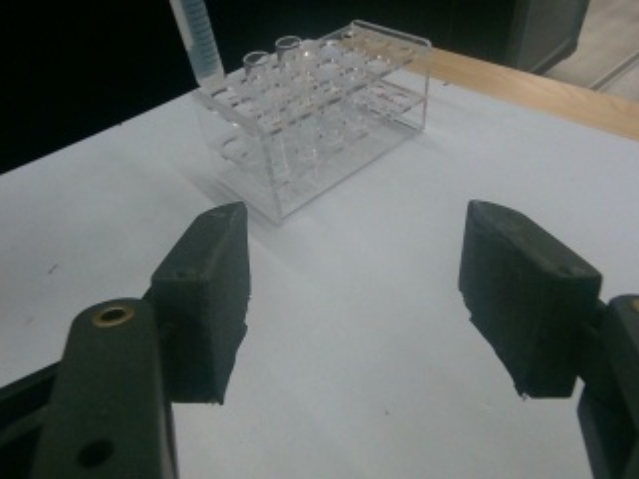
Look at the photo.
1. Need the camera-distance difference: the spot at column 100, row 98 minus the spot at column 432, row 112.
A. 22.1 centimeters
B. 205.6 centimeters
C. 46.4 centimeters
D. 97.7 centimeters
A
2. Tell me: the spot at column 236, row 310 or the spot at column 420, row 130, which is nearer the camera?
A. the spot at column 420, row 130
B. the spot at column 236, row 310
B
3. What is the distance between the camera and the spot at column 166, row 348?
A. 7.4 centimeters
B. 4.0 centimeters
A
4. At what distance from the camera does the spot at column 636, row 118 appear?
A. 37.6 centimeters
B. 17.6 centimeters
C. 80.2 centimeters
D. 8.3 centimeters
A
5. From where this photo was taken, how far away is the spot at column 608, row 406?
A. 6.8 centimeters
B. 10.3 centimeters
A
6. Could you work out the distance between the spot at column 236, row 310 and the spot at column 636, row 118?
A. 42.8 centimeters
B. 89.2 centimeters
A
